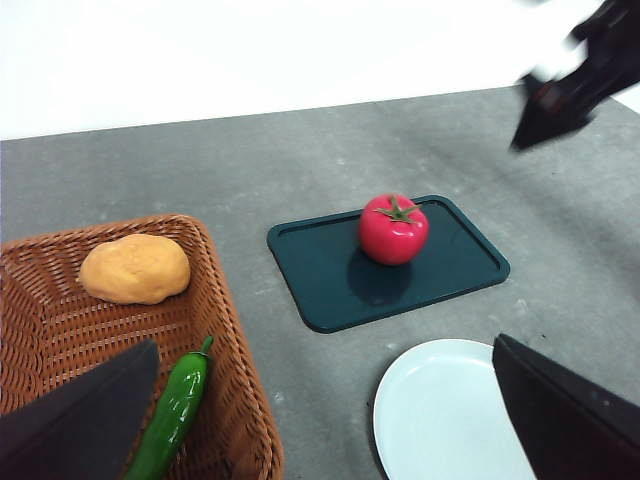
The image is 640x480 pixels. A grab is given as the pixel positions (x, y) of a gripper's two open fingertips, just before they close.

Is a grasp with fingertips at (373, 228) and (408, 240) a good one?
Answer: No

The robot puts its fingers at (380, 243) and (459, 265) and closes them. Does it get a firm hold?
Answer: No

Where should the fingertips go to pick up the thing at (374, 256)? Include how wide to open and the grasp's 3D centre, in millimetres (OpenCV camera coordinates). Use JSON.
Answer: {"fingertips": [[354, 220], [430, 241]], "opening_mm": 90, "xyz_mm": [75, -11, 525]}

